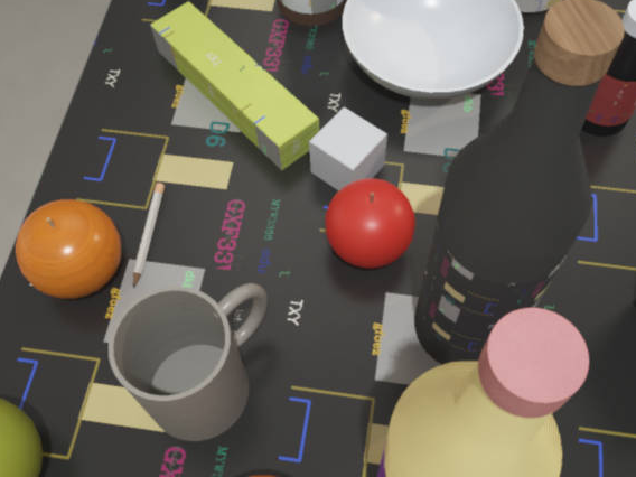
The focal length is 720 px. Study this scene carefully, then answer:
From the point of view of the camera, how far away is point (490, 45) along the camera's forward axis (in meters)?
0.655

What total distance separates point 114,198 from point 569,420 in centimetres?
39.5

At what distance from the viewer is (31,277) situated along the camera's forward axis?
0.517 meters

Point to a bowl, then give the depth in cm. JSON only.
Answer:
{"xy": [432, 28], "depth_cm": 68.0}

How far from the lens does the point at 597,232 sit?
0.575 m

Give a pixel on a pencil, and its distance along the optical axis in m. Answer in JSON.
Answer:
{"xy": [148, 232], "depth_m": 0.579}

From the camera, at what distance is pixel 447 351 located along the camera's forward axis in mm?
500

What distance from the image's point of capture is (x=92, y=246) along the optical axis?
1.691ft

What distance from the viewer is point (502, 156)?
33.8 centimetres

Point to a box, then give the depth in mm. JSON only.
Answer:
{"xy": [236, 84], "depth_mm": 614}

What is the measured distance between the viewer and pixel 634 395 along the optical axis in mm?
510

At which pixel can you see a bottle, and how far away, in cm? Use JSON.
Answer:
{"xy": [517, 190], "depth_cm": 33.9}

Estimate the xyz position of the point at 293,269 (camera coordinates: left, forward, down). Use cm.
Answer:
(1.9, 56.7, 2.4)

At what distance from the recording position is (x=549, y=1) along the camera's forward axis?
677 millimetres

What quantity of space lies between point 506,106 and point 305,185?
0.194 m

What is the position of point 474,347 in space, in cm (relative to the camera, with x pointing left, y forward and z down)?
(-10.5, 47.9, 7.3)

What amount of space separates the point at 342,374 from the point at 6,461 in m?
0.227
